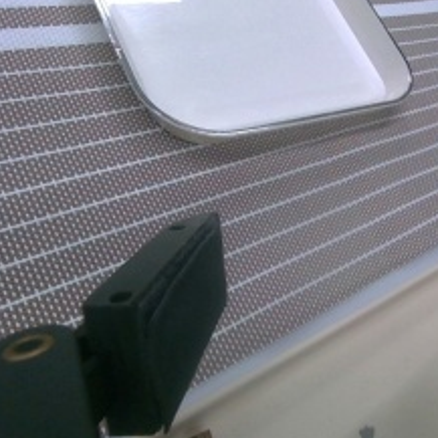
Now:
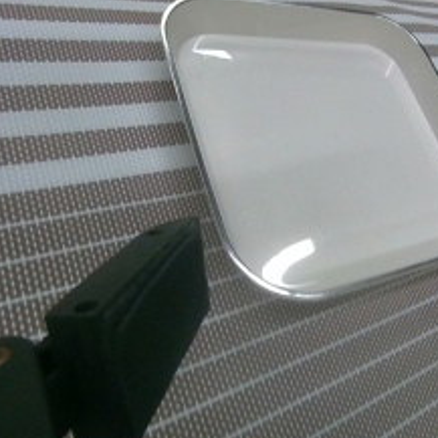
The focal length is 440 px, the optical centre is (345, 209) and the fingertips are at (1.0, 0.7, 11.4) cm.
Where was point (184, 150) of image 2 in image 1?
[97, 28]
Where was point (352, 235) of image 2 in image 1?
[263, 98]
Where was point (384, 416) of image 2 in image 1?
[298, 240]
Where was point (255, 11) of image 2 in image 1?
out of view
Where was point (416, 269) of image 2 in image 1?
[323, 119]
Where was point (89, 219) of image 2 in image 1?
[8, 79]
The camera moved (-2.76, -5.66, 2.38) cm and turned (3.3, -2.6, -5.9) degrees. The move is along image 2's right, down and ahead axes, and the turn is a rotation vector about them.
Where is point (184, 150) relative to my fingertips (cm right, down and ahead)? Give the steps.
Same point in image 1: (97, 28)
Lens distortion: small
Without the rotation = (97, 28) rotated by (-3.3, 2.6, 5.9) degrees = (145, 38)
Disparity in y = 38 - 150 = -112 px
Pixels from centre = 38 - 209 = -171 px
Depth = (focal length × move down - pixels from centre × move ahead) / disparity = (440 × (-5.66) - (-171) × 2.38) / (-112) = (-2490.4 - (-406.98)) / (-112) = -2083.42 / (-112) = 18.6 cm
Right of the camera = (x - centre x) × depth / focal length = (184 - 345) × 18.6 / 440 = -6.8 cm
Down from the camera = (y - centre y) × depth / focal length = (150 - 209) × 18.6 / 440 = -2.5 cm
From the fingertips = (right, down, depth) - fingertips = (-6.8, -2.5, 18.6) - (1.0, 0.7, 11.4) = (-7.8, -3.2, 7.2) cm
Between the fingers? no
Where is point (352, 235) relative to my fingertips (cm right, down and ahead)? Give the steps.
Same point in image 1: (263, 98)
Lens distortion: small
Without the rotation = (263, 98) rotated by (-3.3, 2.6, 5.9) degrees = (295, 119)
Disparity in y = 119 - 235 = -116 px
Pixels from centre = 119 - 209 = -90 px
Depth = (focal length × move down - pixels from centre × move ahead) / disparity = (440 × (-5.66) - (-90) × 2.38) / (-116) = (-2490.4 - (-214.2)) / (-116) = -2276.2 / (-116) = 19.6 cm
Right of the camera = (x - centre x) × depth / focal length = (352 - 345) × 19.6 / 440 = 0.3 cm
Down from the camera = (y - centre y) × depth / focal length = (235 - 209) × 19.6 / 440 = 1.2 cm
From the fingertips = (right, down, depth) - fingertips = (0.3, 1.2, 19.6) - (1.0, 0.7, 11.4) = (-0.7, 0.5, 8.2) cm
Between the fingers? no
